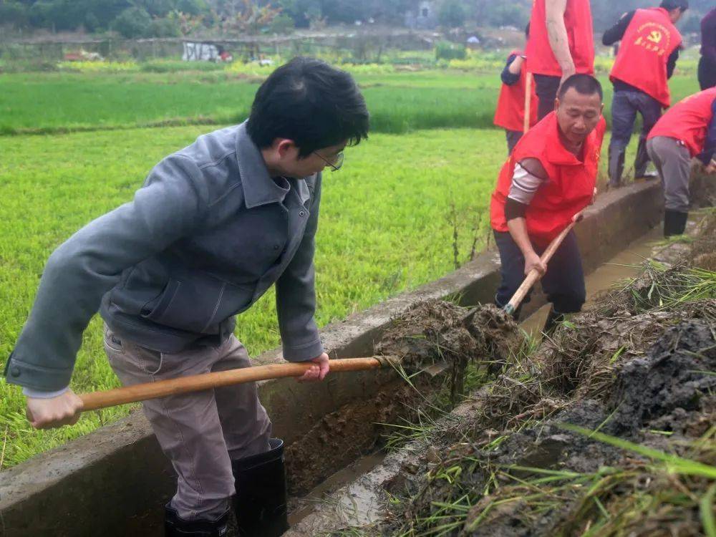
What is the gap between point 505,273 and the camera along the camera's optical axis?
156 inches

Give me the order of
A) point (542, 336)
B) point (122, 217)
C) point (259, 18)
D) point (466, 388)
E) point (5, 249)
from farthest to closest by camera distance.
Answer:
point (259, 18)
point (5, 249)
point (542, 336)
point (466, 388)
point (122, 217)

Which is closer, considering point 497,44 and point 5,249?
point 5,249

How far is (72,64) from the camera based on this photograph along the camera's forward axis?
30875 mm

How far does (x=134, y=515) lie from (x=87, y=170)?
673 cm

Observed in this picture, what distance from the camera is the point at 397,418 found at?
3510 millimetres

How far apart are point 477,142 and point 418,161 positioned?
8.34 feet

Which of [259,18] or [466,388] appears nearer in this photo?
[466,388]

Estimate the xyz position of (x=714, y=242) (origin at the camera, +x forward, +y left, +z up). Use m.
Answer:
(4.72, -2.27, 0.17)

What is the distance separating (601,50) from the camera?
57500 millimetres

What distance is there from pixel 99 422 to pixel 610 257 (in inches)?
176

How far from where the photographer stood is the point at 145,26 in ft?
141

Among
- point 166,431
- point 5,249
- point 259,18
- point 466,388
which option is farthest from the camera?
point 259,18

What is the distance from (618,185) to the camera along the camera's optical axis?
6.96 m

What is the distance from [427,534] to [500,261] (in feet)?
8.95

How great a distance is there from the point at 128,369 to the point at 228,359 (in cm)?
36

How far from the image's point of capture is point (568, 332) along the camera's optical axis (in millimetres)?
2920

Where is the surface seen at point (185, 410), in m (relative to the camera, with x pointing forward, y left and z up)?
(2.22, 0.52, -0.43)

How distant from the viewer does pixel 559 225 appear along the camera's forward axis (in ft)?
12.9

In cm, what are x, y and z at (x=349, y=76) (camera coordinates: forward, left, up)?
(201, 2, 52)

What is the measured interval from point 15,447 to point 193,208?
4.56 feet

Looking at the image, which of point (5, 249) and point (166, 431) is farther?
point (5, 249)

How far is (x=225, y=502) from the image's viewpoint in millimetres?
2365
